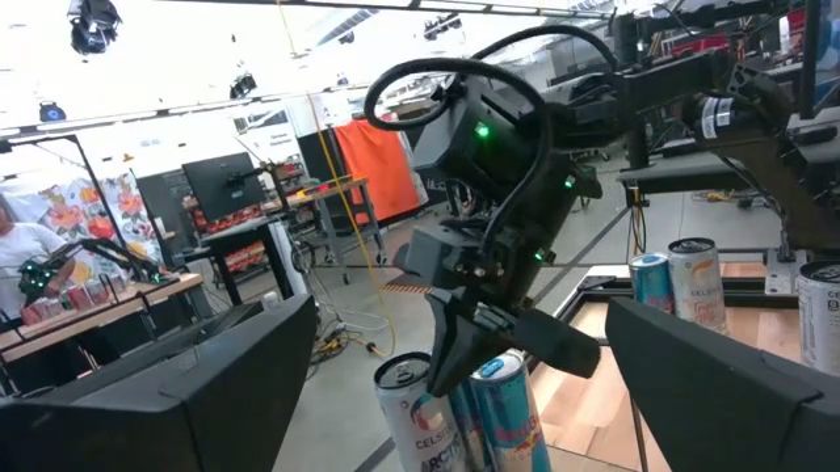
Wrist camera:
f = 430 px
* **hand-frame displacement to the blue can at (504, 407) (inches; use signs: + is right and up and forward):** (2, -8, 8)
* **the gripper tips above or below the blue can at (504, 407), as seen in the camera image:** above
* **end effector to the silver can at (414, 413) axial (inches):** 7
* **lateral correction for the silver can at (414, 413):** left
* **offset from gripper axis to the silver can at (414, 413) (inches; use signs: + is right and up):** (-1, -8)
